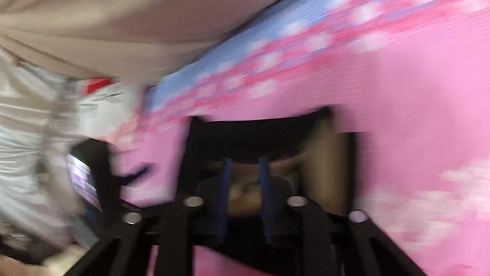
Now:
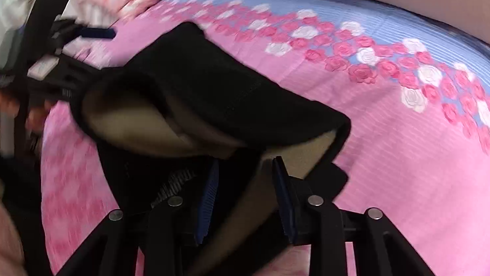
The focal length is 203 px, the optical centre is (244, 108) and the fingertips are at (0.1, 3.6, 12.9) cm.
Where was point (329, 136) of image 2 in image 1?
[328, 130]
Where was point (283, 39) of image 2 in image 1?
[259, 79]
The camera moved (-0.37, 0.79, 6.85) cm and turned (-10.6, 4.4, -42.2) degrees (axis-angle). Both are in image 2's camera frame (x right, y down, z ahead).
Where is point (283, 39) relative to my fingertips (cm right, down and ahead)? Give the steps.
Match in image 1: (259, 79)
Lens distortion: too large to triangulate
Depth by eye ~ 25.9 cm
Right of the camera ~ 5.3 cm
Down from the camera ~ -9.3 cm
Offset = (right, down, depth) - fingertips = (5.3, -9.3, 25.9) - (0.1, 3.6, 12.9) = (5.2, -12.9, 13.0) cm
Between the fingers? no
